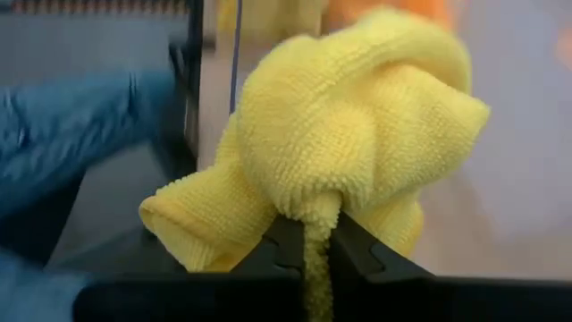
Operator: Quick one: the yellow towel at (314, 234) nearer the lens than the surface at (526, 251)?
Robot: Yes.
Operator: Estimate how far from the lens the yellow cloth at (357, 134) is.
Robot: 9.1 cm.
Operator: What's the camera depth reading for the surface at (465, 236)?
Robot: 28.9 cm.
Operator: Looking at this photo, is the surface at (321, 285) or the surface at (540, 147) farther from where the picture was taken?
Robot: The surface at (540, 147).
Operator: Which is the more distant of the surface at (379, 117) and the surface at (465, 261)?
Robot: The surface at (465, 261).
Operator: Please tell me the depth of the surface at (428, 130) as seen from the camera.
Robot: 9.5 cm.
